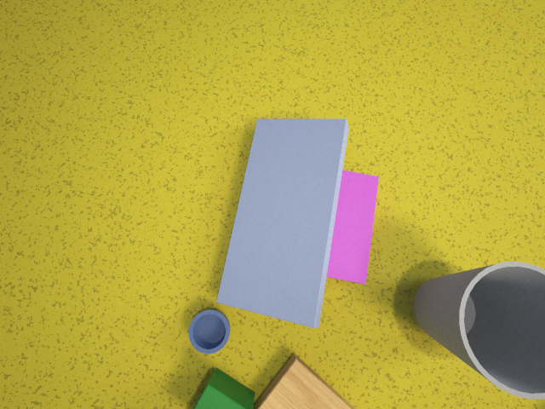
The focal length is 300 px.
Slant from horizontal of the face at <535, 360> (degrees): 82 degrees
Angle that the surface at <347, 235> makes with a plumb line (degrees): 90 degrees
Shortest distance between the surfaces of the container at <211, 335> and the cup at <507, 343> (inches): 6.1 inches
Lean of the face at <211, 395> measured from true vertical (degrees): 90 degrees
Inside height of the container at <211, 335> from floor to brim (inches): 0.5 inches
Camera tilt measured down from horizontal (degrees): 78 degrees
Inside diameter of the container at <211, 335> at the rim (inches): 1.1 inches
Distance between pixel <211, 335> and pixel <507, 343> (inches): 9.0 inches
